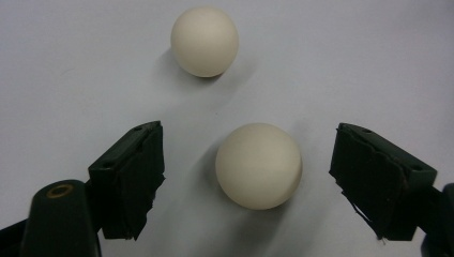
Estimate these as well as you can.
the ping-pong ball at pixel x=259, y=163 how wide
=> 0.04 m
